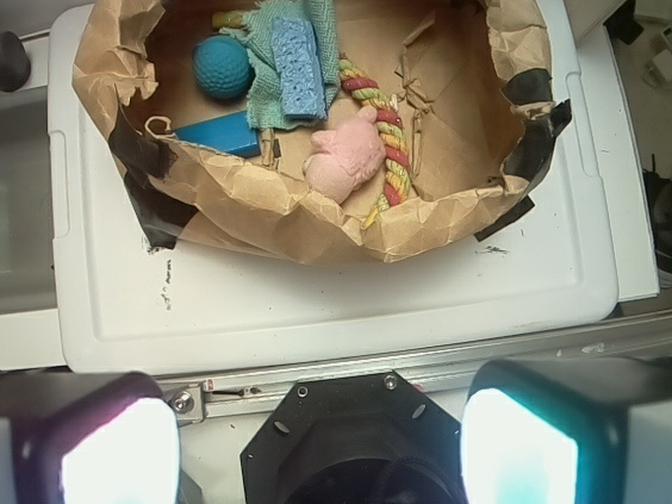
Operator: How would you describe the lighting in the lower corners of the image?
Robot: The lower corners contain very bright, overexposed glowing areas.
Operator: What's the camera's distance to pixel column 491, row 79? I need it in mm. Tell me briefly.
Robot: The camera sees pixel column 491, row 79 at a depth of 283 millimeters.
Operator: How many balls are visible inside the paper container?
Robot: There is one ball visible inside the paper container.
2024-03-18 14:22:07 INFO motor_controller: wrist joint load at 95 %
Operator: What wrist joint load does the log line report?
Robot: 95 %
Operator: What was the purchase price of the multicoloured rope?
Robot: The photo cannot show that.
